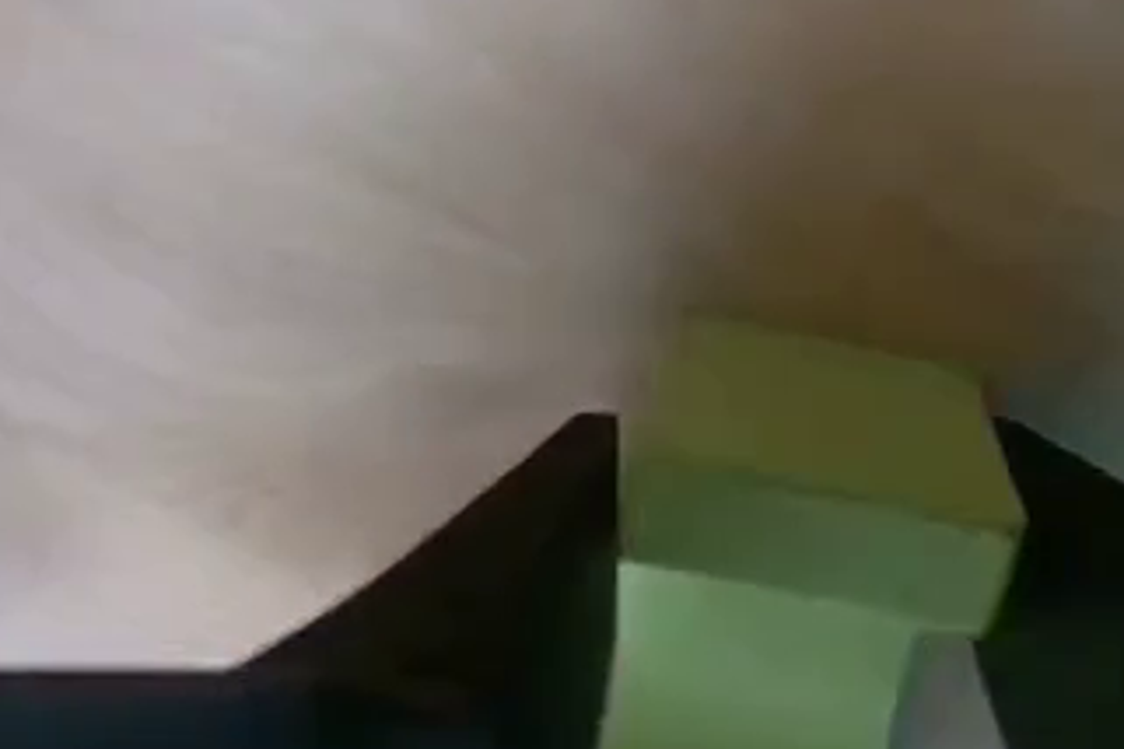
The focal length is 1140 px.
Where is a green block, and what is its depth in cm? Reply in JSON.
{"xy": [810, 456], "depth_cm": 9.4}
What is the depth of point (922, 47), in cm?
9.9
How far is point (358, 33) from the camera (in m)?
0.104
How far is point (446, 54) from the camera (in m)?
0.104
